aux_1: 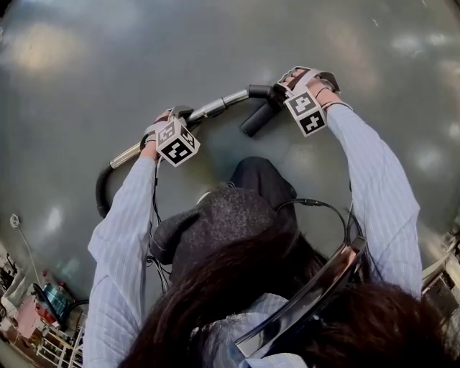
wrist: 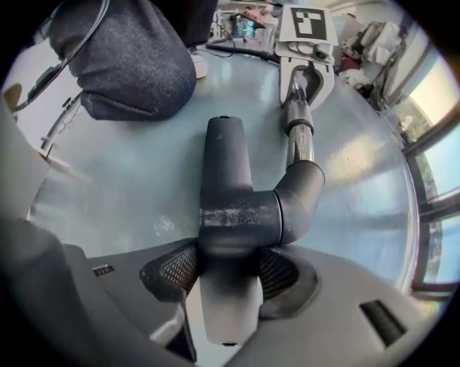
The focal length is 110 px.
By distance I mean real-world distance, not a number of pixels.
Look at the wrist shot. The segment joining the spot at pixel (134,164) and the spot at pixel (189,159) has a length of 12 cm.
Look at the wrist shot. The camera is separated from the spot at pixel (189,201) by 16 cm.
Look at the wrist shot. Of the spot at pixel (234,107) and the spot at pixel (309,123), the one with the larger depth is the spot at pixel (234,107).
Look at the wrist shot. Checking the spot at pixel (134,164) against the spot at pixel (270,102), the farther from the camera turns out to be the spot at pixel (270,102).
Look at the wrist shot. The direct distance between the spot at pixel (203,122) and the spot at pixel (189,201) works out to 14 cm.
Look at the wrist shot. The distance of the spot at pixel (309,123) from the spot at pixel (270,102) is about 11 cm.
